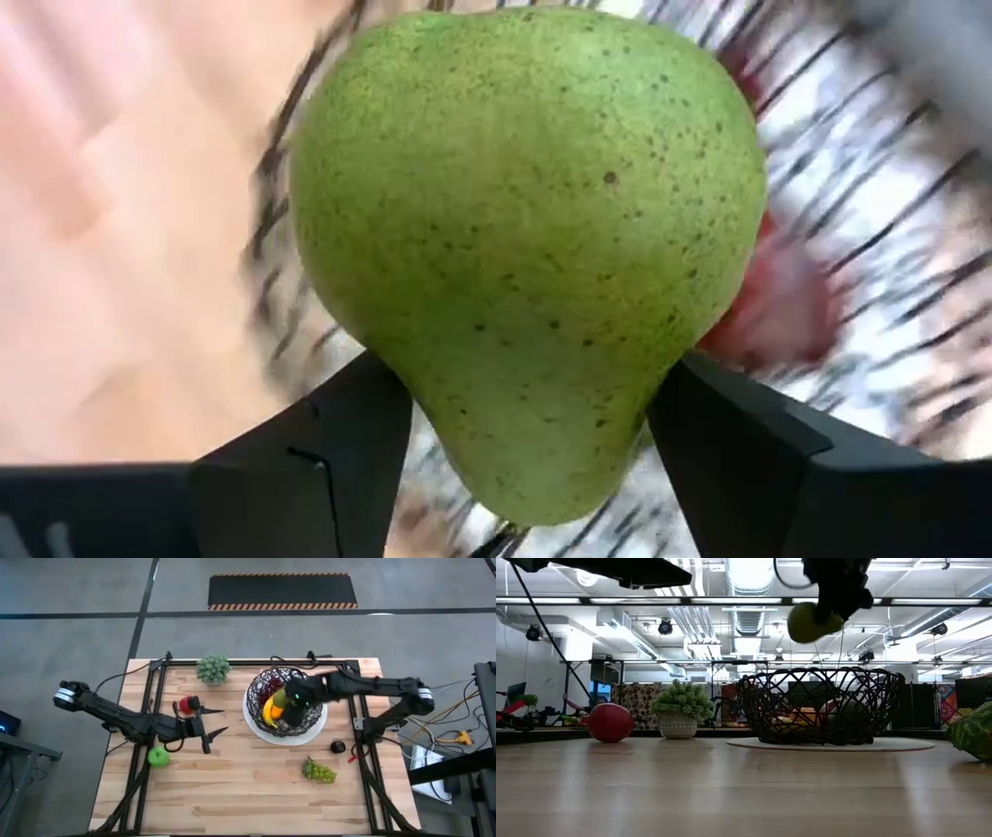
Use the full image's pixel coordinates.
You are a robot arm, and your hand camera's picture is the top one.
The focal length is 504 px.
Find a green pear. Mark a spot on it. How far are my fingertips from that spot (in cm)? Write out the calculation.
Where the fingertips would meet: pixel (540, 360), depth ≈ 10.9 cm
Green pear: pixel (527, 247), depth ≈ 6.8 cm
Ahead = object depth - fingertip depth = 6.8 - 10.9 = -4.1 cm
Right of the fingertips ≈ -0.6 cm
Down from the fingertips ≈ -2.2 cm
Total distance = sqrt(ahead^2 + right^2 + down^2) = sqrt((-4.1)^2 + (-0.6)^2 + (-2.2)^2) = 4.7 cm
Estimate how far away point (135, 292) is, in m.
0.317
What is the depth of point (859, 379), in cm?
29.7
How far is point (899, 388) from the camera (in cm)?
29.8
